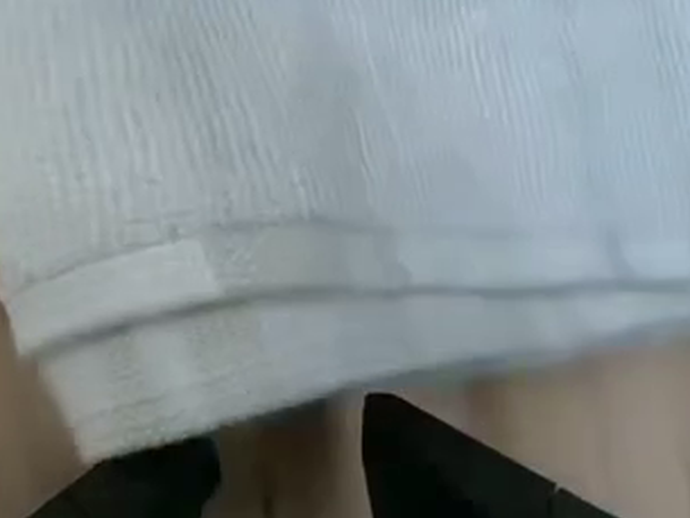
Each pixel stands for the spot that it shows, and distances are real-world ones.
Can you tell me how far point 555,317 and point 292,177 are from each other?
2.12 inches

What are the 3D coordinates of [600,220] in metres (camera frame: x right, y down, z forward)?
(0.044, -0.006, 0.136)

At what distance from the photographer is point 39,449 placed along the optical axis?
97 mm

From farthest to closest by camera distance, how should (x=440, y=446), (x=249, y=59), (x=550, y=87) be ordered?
(x=550, y=87), (x=249, y=59), (x=440, y=446)

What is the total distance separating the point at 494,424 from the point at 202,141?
7.0cm

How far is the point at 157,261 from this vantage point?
3.67 inches

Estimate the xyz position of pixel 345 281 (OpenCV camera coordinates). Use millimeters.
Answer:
(0, 3, 108)

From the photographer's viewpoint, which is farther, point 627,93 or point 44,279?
point 627,93

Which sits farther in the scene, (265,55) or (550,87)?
(550,87)

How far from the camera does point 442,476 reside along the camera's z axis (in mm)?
79

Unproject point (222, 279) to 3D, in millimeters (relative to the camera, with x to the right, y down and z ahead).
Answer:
(-16, 3, 96)

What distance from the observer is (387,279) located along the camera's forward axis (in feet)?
0.373

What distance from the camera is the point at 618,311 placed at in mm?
138

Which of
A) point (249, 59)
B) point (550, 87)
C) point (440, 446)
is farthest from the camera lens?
point (550, 87)

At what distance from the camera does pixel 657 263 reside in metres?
0.140

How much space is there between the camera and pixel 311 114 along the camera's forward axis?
11.2 centimetres

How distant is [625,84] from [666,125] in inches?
0.43

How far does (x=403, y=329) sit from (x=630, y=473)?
2.28 inches

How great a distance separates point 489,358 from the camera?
0.124m

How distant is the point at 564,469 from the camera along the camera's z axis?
0.442ft

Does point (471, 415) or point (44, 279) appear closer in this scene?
point (44, 279)

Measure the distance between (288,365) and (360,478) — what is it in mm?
29

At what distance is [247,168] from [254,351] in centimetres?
2.6
